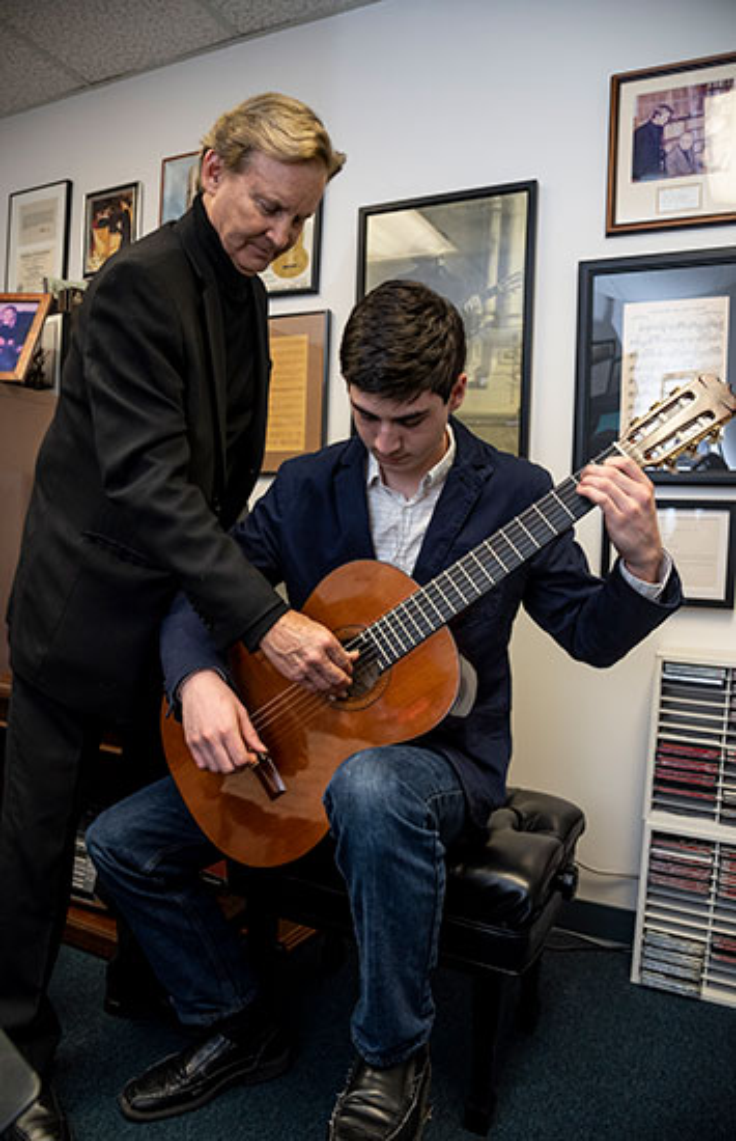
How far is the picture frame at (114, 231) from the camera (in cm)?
290.2
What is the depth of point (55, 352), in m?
2.400
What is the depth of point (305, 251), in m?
2.516
